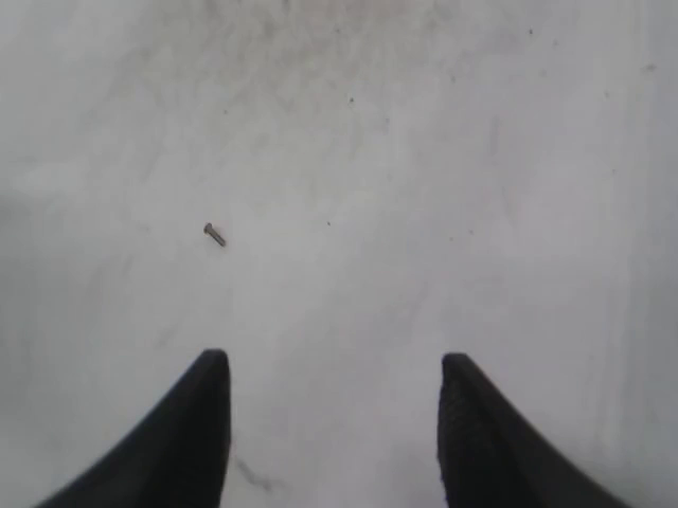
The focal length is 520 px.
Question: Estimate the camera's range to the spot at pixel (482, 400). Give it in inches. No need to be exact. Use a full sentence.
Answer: The camera is separated from the spot at pixel (482, 400) by 4 inches.

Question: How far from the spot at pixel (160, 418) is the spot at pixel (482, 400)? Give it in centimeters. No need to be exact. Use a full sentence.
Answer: The direct distance between the spot at pixel (482, 400) and the spot at pixel (160, 418) works out to 6 centimeters.

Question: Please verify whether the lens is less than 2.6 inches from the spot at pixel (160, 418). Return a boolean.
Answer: False

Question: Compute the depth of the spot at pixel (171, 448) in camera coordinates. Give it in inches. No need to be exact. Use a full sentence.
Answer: From the viewpoint of this photo, the spot at pixel (171, 448) is 3 inches away.

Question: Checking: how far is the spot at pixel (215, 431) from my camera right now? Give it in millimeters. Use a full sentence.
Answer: The depth of the spot at pixel (215, 431) is 108 millimeters.

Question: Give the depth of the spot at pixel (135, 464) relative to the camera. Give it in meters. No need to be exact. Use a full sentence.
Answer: The range from the camera to the spot at pixel (135, 464) is 0.08 meters.

